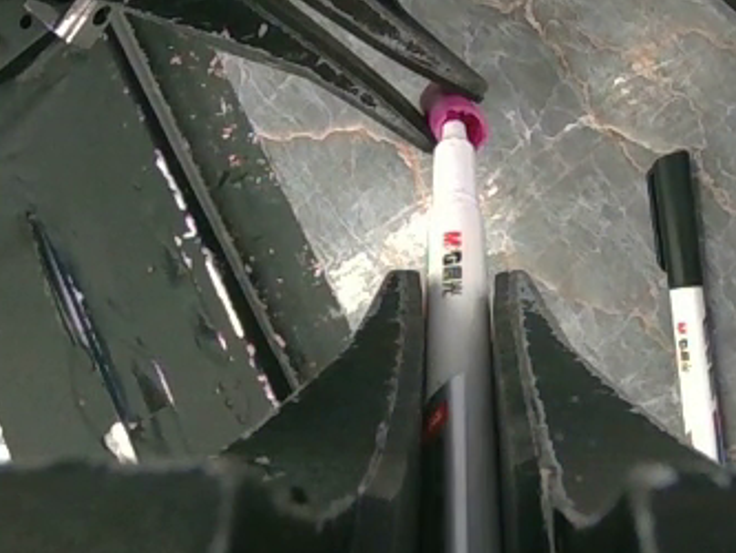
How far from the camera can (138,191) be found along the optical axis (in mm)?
382

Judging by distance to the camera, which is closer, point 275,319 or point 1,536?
point 1,536

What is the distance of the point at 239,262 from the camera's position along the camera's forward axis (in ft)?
1.212

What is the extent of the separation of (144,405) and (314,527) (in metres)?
0.348

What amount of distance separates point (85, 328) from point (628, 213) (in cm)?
21.5

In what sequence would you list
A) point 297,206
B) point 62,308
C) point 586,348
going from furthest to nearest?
point 62,308
point 297,206
point 586,348

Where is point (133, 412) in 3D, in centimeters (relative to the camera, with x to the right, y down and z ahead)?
(-8.7, 5.0, 37.9)

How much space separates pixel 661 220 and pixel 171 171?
19.0cm

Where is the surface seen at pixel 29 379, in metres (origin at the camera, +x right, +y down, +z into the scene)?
(-0.132, 0.039, 0.398)

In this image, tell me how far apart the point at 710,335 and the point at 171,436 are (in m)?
0.200

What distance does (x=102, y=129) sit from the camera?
1.279 ft

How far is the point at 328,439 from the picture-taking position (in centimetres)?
8.6

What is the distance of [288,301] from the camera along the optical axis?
362 mm

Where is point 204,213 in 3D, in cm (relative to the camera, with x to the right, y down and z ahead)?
(-6.1, -2.5, 37.4)

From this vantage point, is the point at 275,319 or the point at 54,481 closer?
the point at 54,481

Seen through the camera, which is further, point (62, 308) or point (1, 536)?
point (62, 308)

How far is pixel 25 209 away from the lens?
402mm

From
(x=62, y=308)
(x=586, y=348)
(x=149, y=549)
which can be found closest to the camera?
(x=149, y=549)

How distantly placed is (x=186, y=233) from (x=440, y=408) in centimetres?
28.4

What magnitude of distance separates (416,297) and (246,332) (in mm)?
238

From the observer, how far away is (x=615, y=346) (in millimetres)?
302

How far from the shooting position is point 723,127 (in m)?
0.288

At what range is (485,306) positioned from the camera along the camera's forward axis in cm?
12.7
